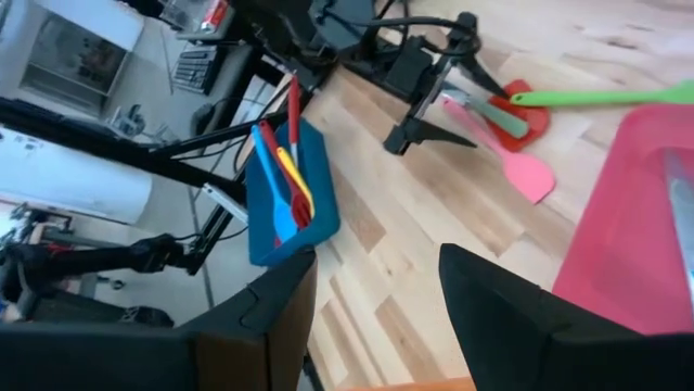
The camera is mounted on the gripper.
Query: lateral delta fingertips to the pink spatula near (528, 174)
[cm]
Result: right by 19.6 centimeters
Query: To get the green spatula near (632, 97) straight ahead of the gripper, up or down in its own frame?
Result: up
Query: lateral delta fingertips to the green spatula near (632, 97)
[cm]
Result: right by 27.2 centimeters
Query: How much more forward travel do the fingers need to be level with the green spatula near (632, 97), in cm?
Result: 26.2 centimeters
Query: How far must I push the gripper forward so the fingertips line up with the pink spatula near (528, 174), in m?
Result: 0.287 meters
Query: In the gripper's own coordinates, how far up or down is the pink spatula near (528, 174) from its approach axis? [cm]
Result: down by 6.0 centimeters
